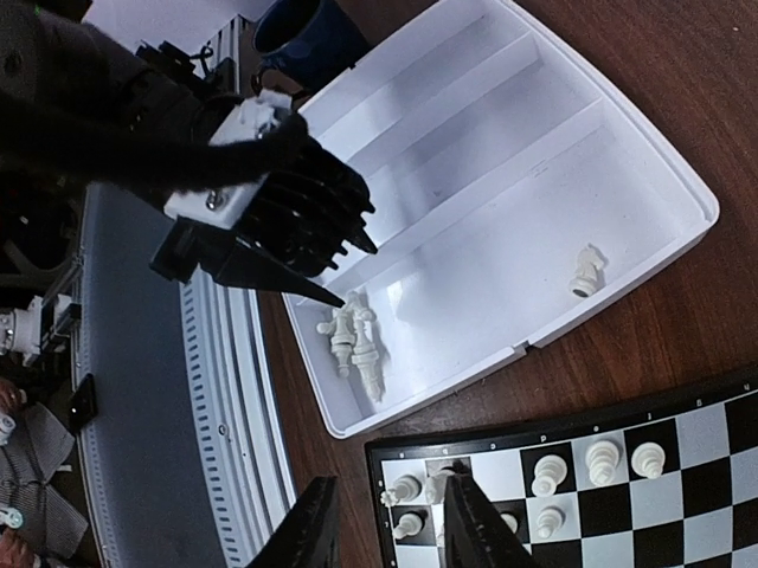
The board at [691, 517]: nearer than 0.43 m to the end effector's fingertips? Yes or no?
Yes
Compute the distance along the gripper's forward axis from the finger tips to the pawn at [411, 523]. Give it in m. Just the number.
0.09
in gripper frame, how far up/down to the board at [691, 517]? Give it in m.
0.10 down
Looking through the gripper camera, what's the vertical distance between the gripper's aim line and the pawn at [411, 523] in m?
0.15 down
